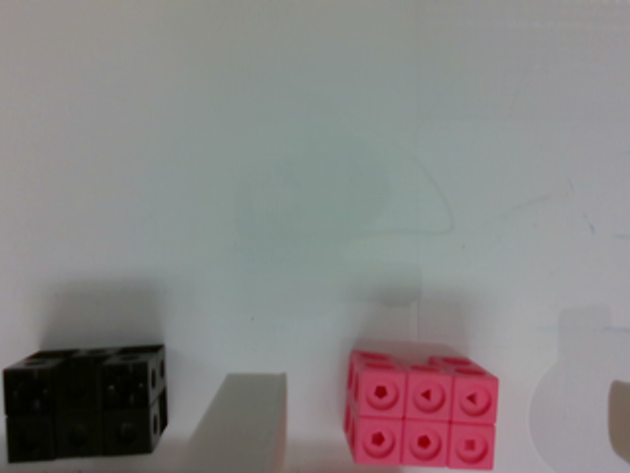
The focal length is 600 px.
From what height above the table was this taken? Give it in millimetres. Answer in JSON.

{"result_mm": 289}

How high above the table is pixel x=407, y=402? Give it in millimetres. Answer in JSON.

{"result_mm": 38}

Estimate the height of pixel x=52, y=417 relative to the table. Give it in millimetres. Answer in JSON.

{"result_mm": 36}

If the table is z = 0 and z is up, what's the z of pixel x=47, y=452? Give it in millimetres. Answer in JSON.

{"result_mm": 36}

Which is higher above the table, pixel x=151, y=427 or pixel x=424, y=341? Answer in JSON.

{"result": "pixel x=151, y=427"}

